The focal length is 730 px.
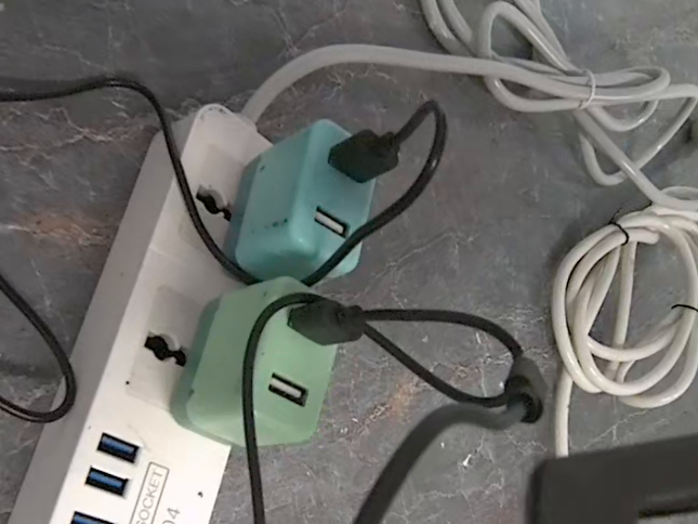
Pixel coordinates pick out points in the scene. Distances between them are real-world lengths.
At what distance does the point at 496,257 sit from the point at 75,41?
23.4 centimetres

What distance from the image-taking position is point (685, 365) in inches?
17.54

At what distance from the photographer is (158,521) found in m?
0.21

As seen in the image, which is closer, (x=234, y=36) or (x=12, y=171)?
(x=12, y=171)

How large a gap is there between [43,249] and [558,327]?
0.921ft

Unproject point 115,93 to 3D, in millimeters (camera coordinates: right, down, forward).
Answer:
(-81, -53, 261)

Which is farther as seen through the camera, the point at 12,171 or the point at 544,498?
the point at 12,171

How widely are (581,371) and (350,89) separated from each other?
0.20 meters

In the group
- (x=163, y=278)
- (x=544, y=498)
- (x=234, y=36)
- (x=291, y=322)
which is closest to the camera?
(x=544, y=498)

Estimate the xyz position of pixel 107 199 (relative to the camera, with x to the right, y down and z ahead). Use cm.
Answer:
(-8.2, -1.8, 25.2)

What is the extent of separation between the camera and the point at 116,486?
206 millimetres

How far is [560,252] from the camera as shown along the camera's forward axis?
44.2 cm

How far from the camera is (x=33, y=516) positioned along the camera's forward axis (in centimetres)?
19.9

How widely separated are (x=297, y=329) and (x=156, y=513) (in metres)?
0.07

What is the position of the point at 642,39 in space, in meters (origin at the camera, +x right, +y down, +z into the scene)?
(0.217, -0.150, 0.562)

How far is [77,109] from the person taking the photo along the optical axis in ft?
0.82

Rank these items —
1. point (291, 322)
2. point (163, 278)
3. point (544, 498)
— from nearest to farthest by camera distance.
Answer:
1. point (544, 498)
2. point (291, 322)
3. point (163, 278)

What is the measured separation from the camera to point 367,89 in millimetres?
349

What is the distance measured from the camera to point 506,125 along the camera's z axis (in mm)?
422

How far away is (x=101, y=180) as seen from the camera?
0.826ft

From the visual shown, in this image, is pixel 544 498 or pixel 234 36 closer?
pixel 544 498

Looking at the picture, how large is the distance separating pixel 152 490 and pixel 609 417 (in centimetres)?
33.4
